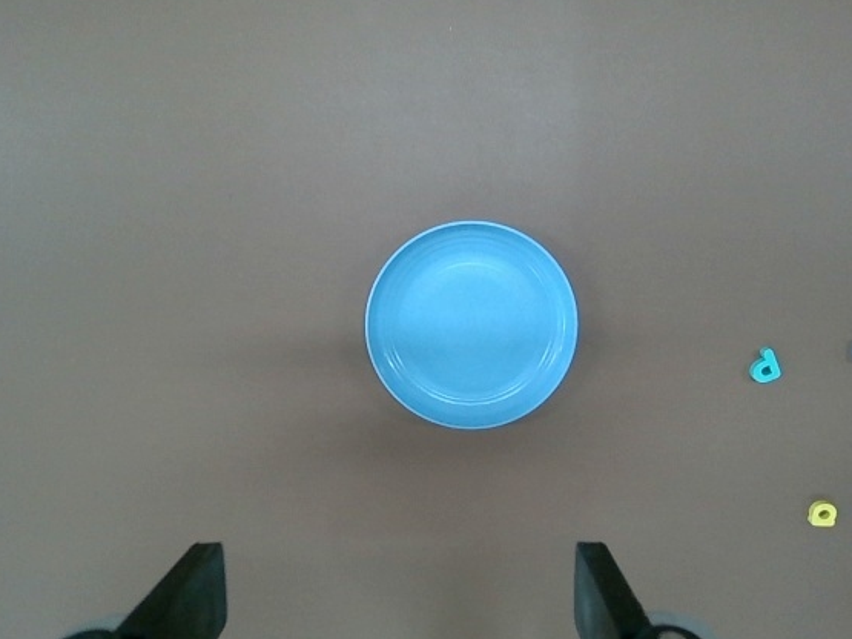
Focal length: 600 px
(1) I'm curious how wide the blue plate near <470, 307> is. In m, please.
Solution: roughly 0.195 m
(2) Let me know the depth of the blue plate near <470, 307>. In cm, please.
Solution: roughly 56.4 cm
